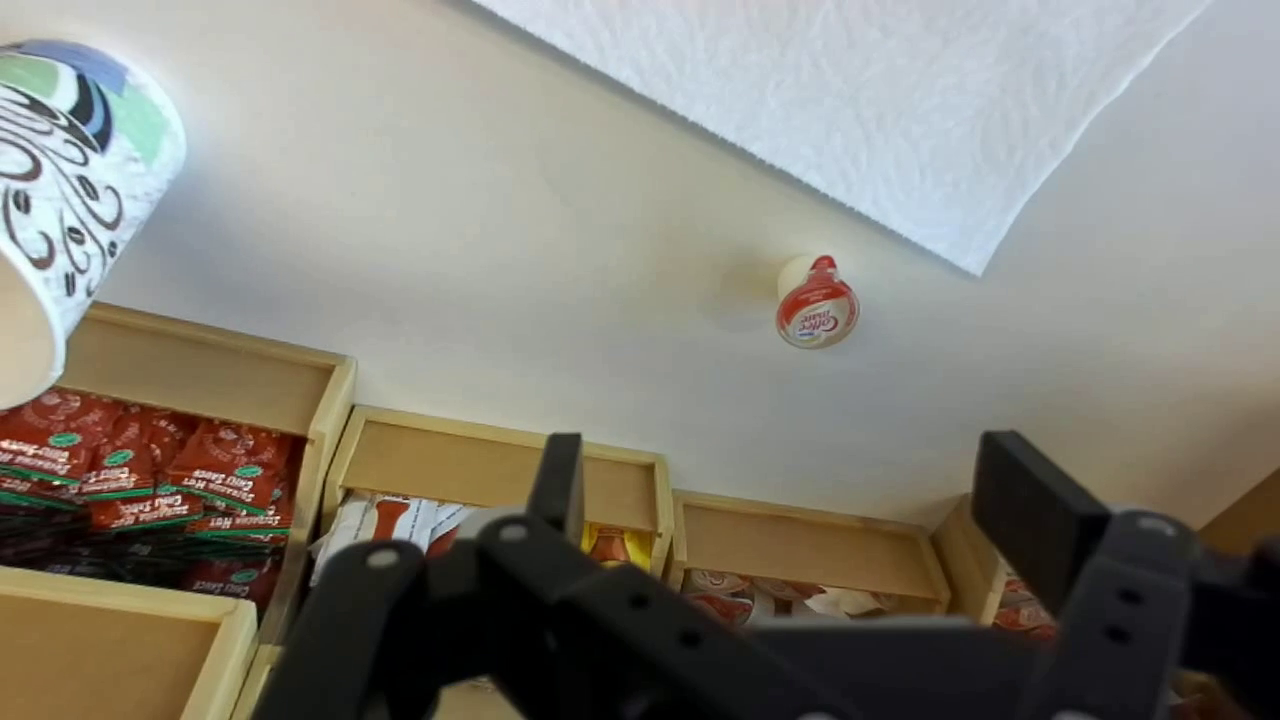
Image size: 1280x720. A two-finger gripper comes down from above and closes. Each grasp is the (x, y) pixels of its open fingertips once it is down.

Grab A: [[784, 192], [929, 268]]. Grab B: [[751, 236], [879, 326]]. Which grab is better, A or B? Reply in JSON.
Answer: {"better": "B", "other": "slips"}

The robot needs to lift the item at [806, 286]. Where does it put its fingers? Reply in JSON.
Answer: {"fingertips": [[747, 310], [873, 268]]}

